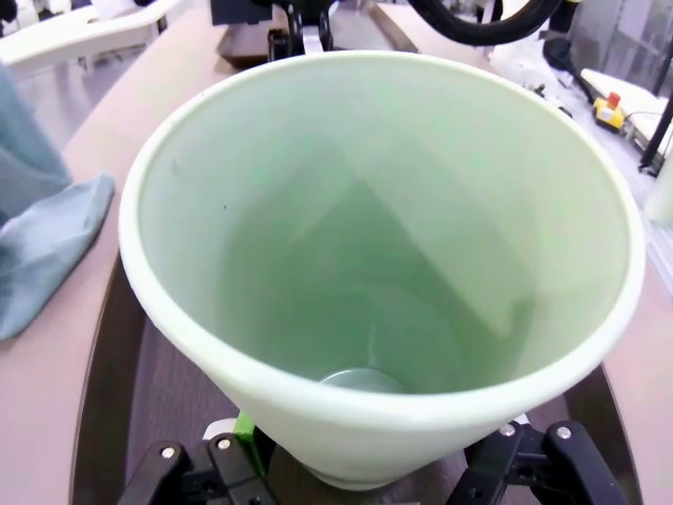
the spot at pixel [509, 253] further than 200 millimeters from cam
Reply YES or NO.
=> NO.
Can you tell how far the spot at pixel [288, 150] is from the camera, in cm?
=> 10.8
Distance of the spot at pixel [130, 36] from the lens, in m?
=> 0.783
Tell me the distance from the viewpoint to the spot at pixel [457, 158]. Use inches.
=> 4.3
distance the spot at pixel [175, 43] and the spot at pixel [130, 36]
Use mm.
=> 398
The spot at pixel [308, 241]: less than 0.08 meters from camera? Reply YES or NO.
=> NO.
